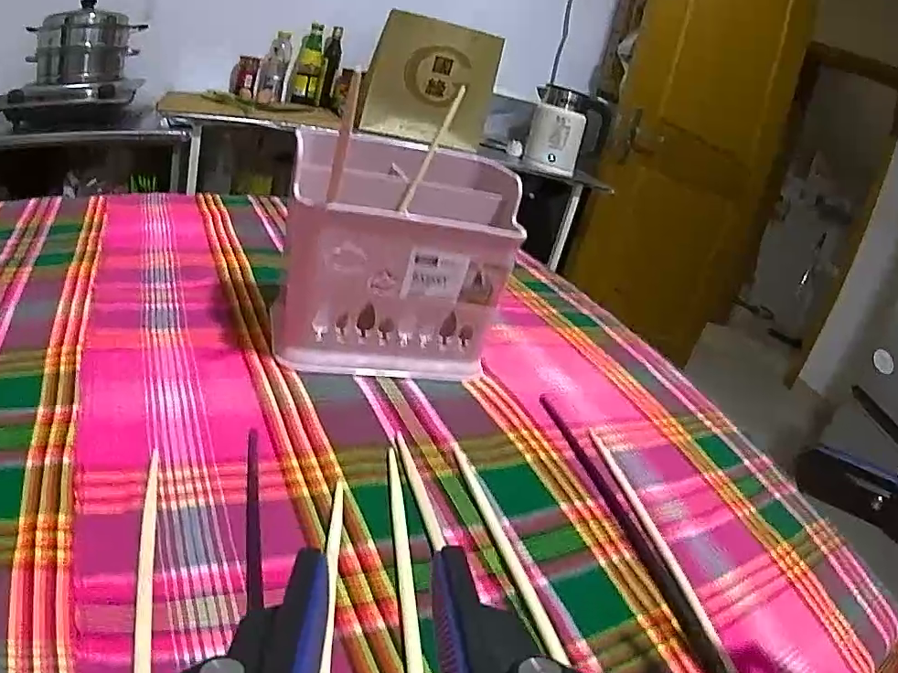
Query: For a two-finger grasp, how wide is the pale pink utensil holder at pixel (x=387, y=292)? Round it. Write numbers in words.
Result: fourteen centimetres
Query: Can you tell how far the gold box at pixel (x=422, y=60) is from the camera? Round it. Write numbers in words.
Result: one hundred nine centimetres
